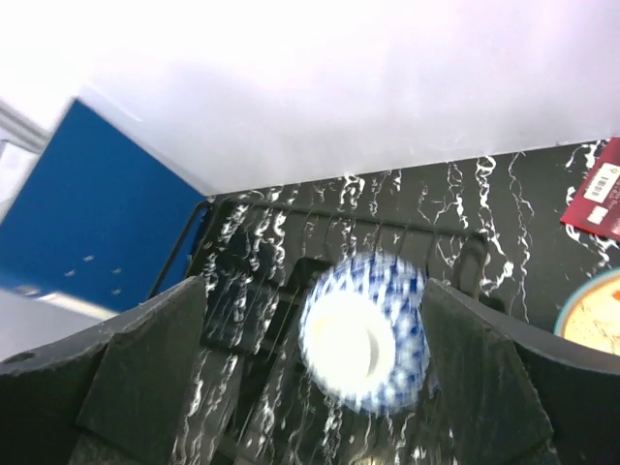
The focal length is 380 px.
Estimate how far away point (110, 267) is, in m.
0.624
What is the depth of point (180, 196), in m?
0.758
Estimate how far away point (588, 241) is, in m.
0.454
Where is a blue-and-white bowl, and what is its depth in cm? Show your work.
Location: (362, 339)
Edges: (364, 254), (364, 410)
Size in pixels = 410 - 254 = 156 px
True size ~ 10.6 cm
Depth = focal length * true size / size in pixels = 380 * 10.6 / 156 = 25.8 cm
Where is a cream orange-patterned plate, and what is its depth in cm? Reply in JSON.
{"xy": [588, 320], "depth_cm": 39.7}
